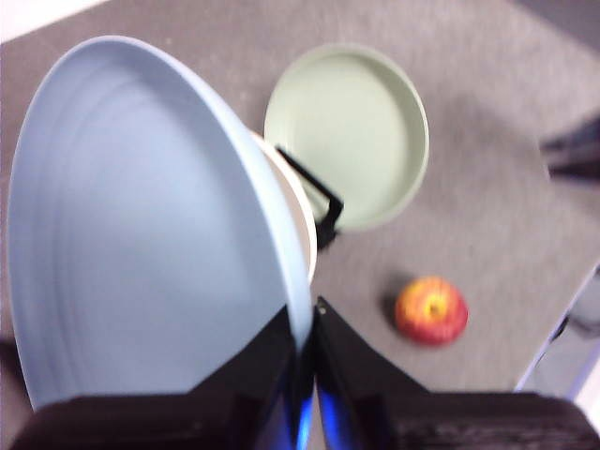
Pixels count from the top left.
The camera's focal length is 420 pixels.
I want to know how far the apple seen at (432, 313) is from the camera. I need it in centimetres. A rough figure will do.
The depth is 43cm.
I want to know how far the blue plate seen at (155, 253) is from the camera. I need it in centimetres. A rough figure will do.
The depth is 18cm.
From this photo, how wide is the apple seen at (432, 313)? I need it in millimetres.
roughly 72mm
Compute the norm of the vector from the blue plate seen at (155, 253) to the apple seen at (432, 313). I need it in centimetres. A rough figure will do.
That's roughly 33cm.
